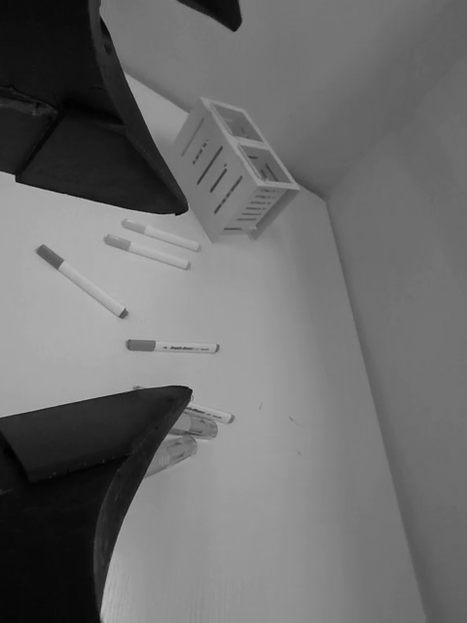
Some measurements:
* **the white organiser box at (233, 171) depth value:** 57.2 centimeters
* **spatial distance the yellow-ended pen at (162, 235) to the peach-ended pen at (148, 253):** 5.3 centimeters
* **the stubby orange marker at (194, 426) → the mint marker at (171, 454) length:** 4.1 centimeters
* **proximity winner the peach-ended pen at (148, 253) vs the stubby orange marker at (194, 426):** The stubby orange marker
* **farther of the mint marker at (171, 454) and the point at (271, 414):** The point at (271, 414)
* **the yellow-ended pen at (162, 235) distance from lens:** 56.2 centimeters
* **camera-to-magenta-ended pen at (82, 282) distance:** 43.8 centimeters
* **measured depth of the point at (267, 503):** 42.1 centimeters
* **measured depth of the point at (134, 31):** 72.5 centimeters
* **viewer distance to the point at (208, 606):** 33.3 centimeters
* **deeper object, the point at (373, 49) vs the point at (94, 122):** The point at (373, 49)
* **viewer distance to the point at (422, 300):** 65.5 centimeters
